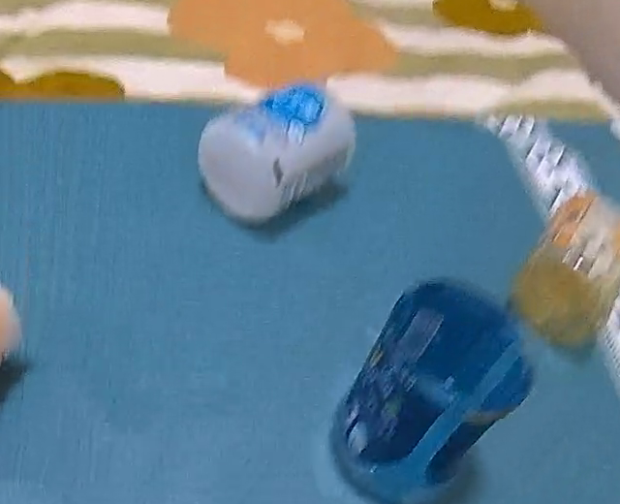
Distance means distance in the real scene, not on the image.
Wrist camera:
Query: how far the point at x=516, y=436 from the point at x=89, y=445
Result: 0.217 m
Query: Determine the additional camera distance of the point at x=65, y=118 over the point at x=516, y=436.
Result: 0.083 m
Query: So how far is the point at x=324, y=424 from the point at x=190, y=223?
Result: 0.139 m
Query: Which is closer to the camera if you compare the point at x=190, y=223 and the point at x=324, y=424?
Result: the point at x=324, y=424
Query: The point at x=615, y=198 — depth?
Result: 0.535 m
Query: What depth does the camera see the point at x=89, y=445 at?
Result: 0.300 m
